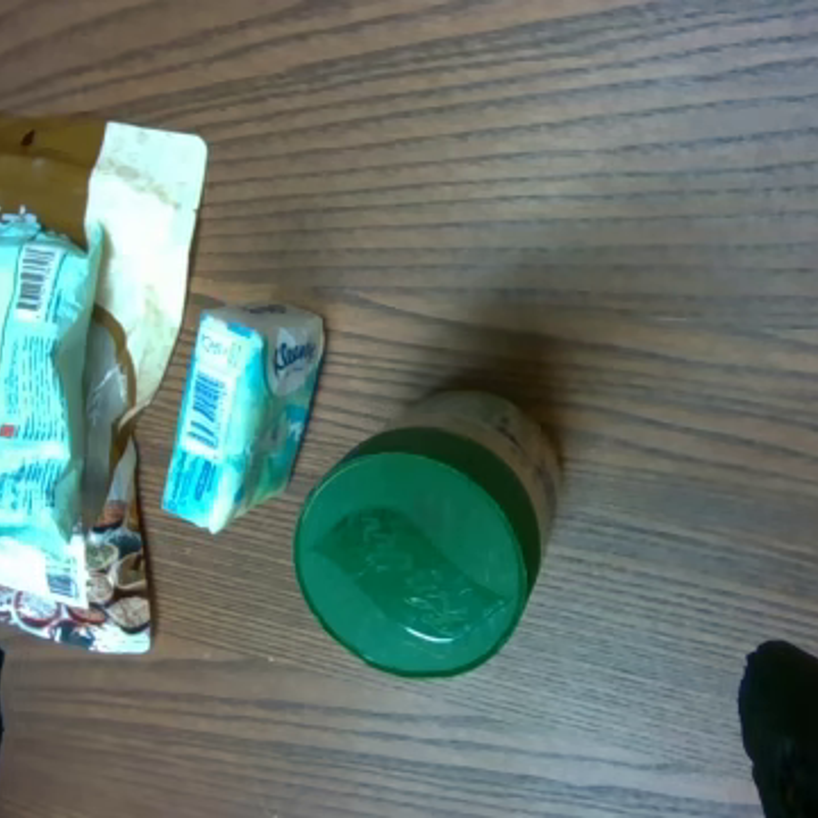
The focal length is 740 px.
Input: Suppose this photo were printed on window glass so it reads correctly from indoors. Seen from outdoors, is the tissue pack to the left or right of the jar?
Output: right
Input: After turning the printed photo 180 degrees, which side of the jar is the tissue pack on, right or left?
Output: right
